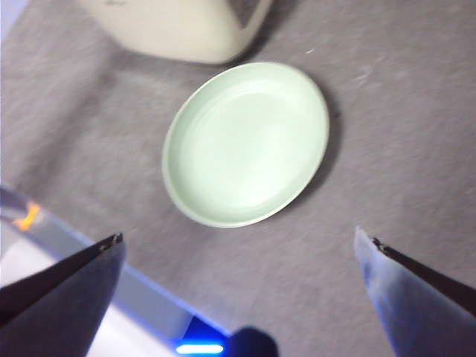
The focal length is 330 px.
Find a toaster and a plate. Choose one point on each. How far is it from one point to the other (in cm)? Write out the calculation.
Toaster: pixel (179, 30), depth ≈ 39.1 cm
Plate: pixel (245, 146), depth ≈ 39.3 cm
Difference across the image ≈ 15.5 cm
Depth difference = 39.3 - 39.1 = 0.2 cm
Straight-line distance = √(difference across the image² + depth difference²) = √(15.5² + 0.2²) = 15.5 cm
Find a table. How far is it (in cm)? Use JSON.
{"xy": [401, 133], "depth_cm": 33.0}
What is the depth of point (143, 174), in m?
0.444
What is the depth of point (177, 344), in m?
0.363
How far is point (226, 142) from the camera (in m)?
0.407
